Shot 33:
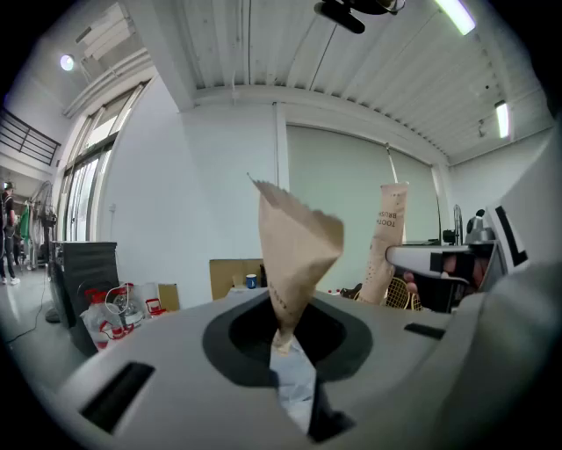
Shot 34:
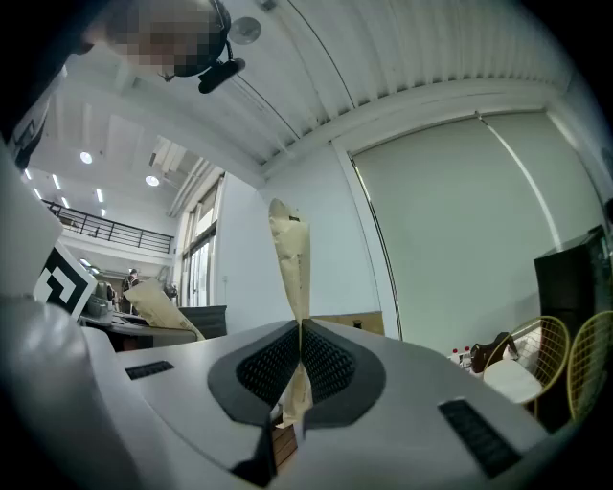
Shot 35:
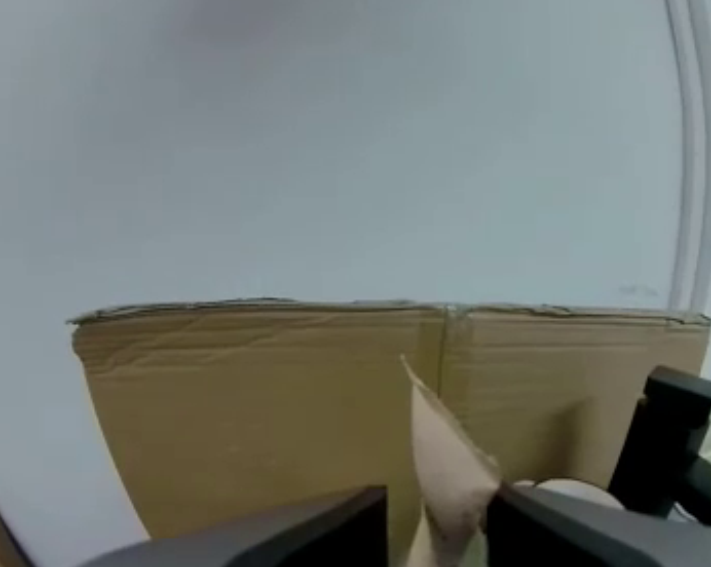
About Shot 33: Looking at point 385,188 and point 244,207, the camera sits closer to point 385,188.
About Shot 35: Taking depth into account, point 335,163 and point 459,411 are 209 millimetres apart.
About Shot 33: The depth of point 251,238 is 1084 millimetres.
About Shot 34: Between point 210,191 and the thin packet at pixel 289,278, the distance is 5655 millimetres.
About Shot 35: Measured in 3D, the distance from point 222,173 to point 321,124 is 78 millimetres.
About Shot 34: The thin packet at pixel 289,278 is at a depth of 107 millimetres.
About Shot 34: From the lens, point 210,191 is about 4291 millimetres away.
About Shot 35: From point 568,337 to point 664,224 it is 189 millimetres.
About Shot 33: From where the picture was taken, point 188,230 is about 994 millimetres away.
